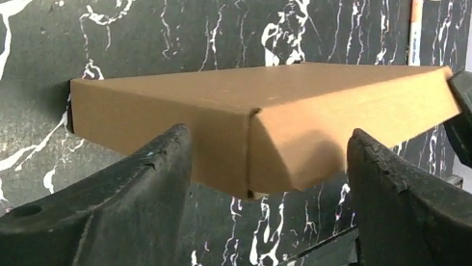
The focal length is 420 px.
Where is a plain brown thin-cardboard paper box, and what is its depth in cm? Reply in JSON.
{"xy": [271, 118], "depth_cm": 13.5}
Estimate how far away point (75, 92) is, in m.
0.216
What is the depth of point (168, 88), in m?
0.189
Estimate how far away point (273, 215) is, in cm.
36.8
